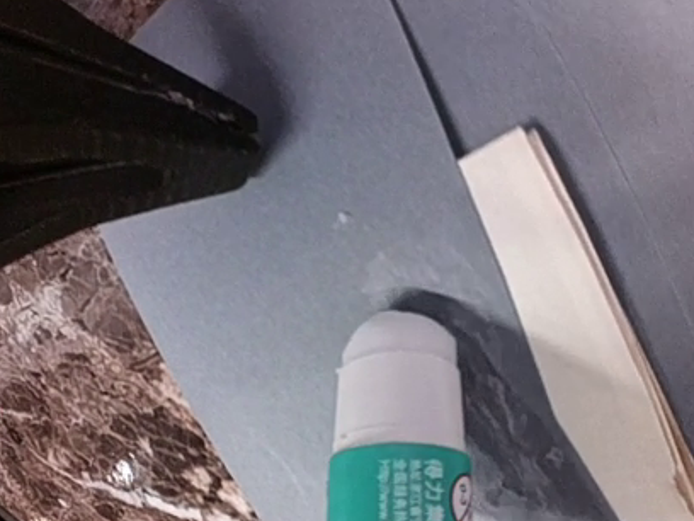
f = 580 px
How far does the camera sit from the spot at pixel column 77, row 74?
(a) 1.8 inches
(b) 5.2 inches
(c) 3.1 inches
c
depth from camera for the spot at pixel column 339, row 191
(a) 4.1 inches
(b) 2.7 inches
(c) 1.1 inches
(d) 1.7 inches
a
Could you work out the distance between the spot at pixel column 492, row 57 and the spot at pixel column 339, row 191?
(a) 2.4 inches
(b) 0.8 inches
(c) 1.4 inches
c
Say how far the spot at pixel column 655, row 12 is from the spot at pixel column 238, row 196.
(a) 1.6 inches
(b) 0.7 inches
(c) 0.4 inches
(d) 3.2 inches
d
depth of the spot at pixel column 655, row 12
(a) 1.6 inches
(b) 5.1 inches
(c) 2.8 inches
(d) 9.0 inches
c
